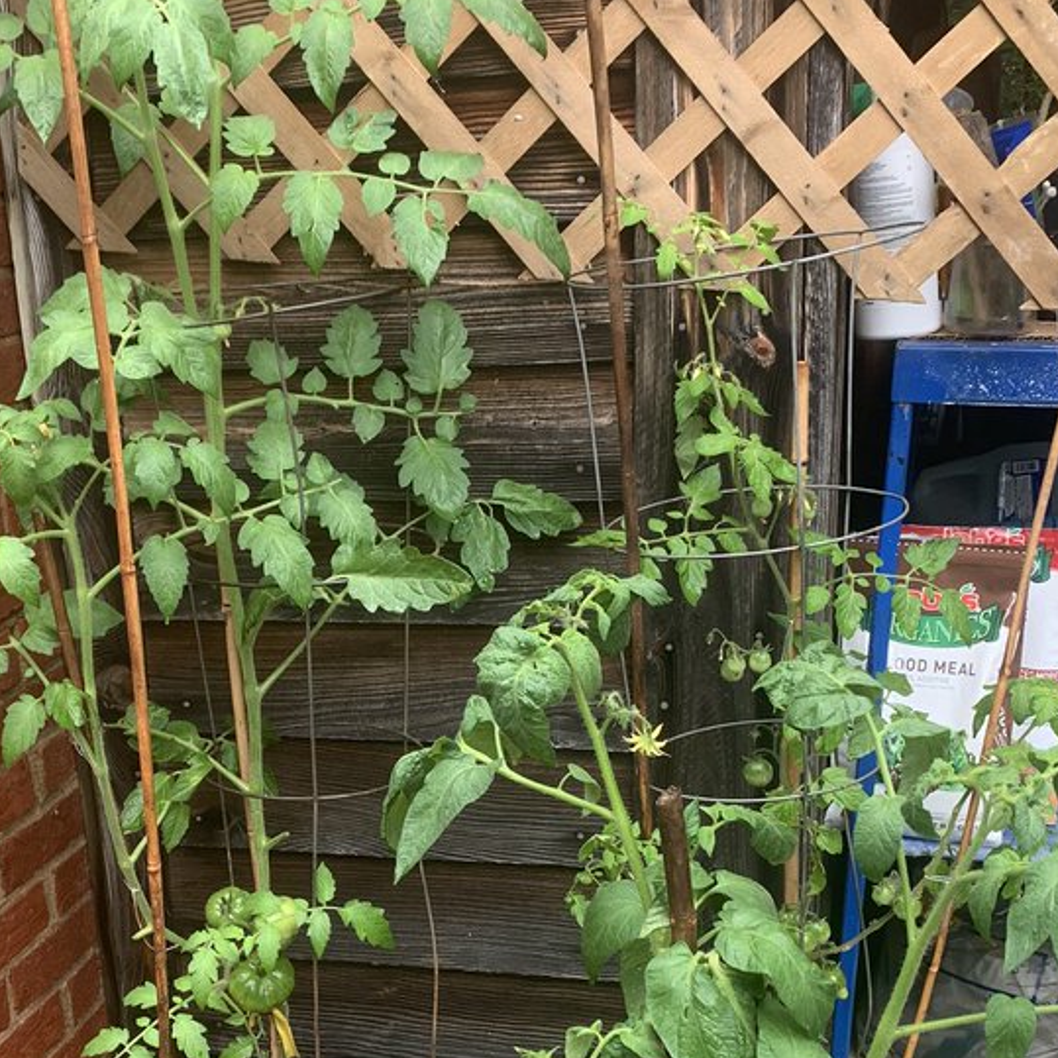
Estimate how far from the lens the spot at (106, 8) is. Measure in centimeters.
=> Depth: 167.8 cm.
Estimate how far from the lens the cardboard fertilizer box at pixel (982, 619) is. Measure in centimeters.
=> Depth: 224.7 cm.
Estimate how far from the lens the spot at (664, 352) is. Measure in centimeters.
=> Depth: 205.4 cm.
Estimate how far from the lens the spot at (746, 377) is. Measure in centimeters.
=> Depth: 205.9 cm.
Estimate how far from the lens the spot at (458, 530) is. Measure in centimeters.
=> Depth: 206.7 cm.
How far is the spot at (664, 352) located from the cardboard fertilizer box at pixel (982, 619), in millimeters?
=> I get 431 mm.
